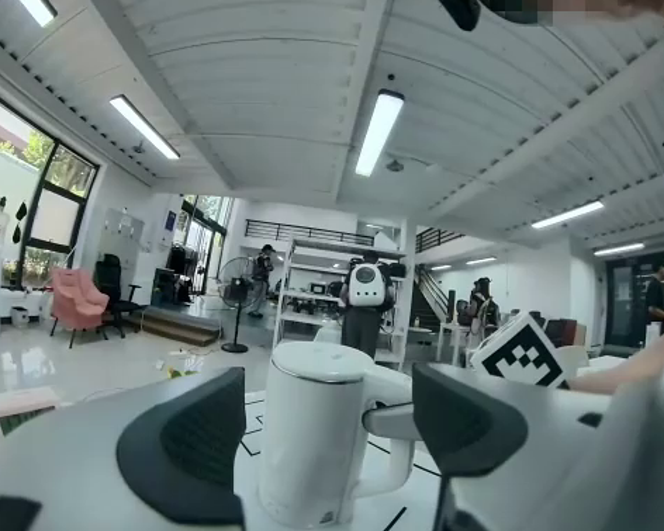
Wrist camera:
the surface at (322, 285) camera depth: 10.5 feet.
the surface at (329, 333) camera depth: 7.6 feet.
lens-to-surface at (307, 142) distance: 7.9 feet.
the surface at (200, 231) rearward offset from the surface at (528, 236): 3.4 feet.
